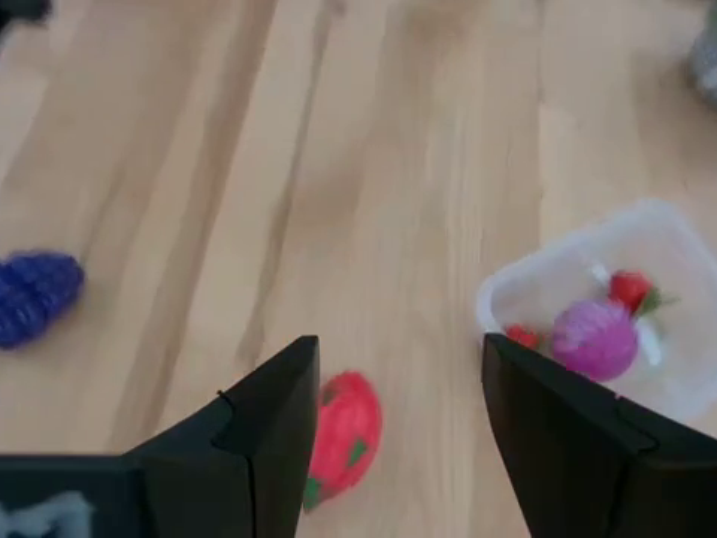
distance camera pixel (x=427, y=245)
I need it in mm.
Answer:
346
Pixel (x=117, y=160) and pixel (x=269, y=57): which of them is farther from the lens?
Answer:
pixel (x=269, y=57)
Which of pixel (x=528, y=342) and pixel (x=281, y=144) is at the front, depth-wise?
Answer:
pixel (x=528, y=342)
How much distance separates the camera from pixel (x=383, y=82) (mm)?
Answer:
397
